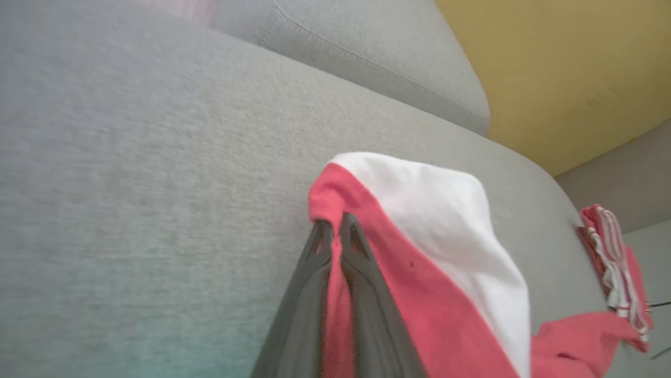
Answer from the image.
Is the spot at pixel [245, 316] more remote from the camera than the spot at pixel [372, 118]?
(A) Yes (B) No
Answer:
B
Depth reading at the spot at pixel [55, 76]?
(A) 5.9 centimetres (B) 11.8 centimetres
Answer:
B
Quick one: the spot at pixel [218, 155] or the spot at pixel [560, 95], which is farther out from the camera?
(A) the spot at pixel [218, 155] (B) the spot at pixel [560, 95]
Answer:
B
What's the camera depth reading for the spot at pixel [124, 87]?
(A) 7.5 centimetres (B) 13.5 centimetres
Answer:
B
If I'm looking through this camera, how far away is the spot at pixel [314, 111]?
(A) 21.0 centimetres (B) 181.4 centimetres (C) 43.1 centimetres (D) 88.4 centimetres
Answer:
A
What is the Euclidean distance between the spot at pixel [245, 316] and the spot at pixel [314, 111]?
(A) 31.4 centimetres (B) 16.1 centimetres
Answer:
B
